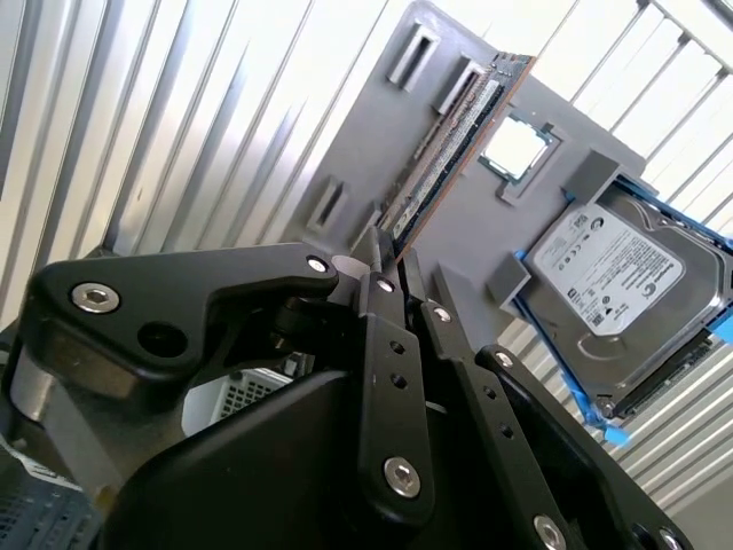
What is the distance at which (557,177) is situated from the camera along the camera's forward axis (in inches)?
12.91

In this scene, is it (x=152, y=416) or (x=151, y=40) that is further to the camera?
(x=151, y=40)

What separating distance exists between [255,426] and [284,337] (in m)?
0.036

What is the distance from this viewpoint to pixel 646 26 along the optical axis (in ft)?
0.952

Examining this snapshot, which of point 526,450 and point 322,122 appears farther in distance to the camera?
point 322,122

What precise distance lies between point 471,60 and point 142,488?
279 mm

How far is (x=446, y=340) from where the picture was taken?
0.112 metres

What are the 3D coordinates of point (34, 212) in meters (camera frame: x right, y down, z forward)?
(-0.244, -0.045, 0.331)

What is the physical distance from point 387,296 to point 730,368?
1.591 ft

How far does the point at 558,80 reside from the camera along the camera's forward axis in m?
0.303

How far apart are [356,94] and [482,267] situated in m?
0.163

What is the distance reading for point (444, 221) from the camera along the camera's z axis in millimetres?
341

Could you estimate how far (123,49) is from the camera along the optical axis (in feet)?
0.929

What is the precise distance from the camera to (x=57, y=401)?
0.216ft

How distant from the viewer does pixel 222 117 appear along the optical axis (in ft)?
0.998

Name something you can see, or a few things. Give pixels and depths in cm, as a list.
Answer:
- ram [458,140]: 14.1 cm
- grey holder [458,262]: 35.8 cm

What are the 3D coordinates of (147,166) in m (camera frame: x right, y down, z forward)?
(-0.154, -0.076, 0.318)
